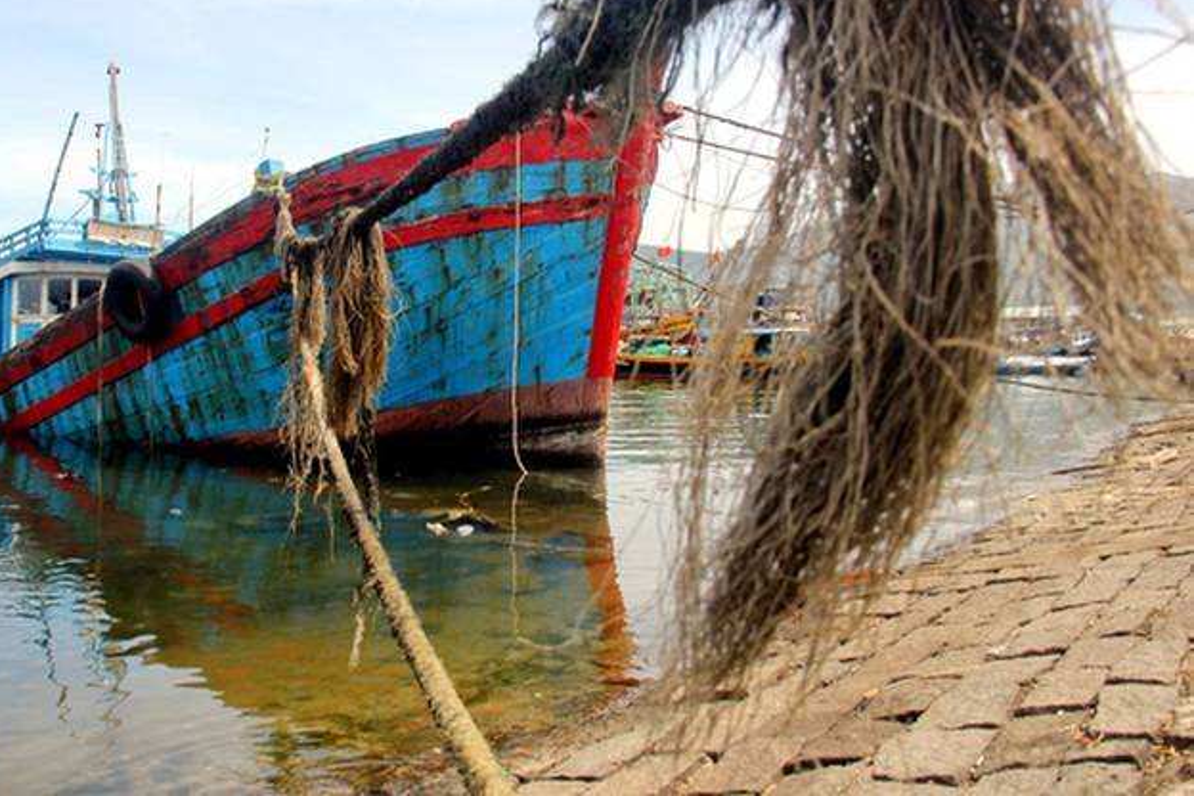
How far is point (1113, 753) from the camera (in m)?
2.82
